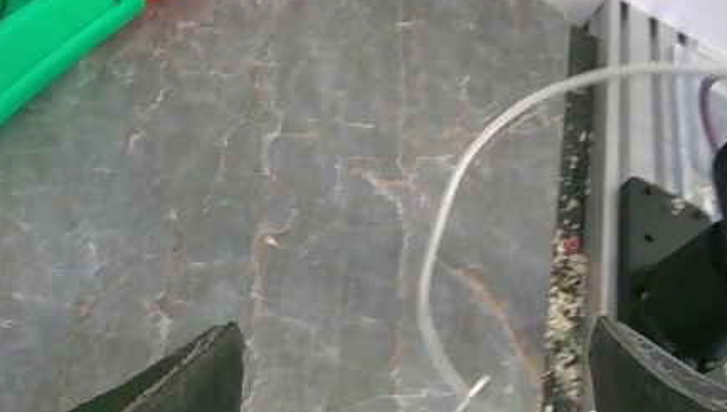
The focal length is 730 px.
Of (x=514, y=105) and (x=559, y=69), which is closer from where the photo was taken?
(x=514, y=105)

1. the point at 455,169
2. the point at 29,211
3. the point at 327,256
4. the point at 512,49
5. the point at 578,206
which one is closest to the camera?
the point at 29,211

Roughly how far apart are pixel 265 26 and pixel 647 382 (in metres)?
0.357

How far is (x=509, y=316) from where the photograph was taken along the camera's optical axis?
374 mm

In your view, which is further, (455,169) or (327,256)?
(455,169)

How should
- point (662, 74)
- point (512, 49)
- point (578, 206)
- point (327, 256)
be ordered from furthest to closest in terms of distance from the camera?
point (662, 74)
point (512, 49)
point (578, 206)
point (327, 256)

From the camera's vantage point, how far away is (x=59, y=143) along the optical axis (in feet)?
1.101

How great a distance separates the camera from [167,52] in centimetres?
38.9

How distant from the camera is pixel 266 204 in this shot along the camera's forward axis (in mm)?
358

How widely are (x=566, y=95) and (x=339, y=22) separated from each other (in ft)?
0.563

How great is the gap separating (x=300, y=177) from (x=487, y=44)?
0.648 feet

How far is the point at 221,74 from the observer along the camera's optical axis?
395 millimetres

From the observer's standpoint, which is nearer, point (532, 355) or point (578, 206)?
point (532, 355)

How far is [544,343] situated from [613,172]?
156 mm

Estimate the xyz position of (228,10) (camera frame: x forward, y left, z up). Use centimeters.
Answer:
(42.3, 7.5, 10.9)

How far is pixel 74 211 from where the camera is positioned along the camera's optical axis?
31.9cm

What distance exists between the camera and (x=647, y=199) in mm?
453

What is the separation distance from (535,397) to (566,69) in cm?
26.7

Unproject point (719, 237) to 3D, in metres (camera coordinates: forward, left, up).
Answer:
(0.358, -0.184, -0.016)

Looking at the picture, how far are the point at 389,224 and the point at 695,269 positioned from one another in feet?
0.528

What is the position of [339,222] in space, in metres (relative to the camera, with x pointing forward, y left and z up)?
(0.368, 0.011, -0.009)

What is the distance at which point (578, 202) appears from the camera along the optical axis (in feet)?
1.482

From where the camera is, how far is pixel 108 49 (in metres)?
0.376
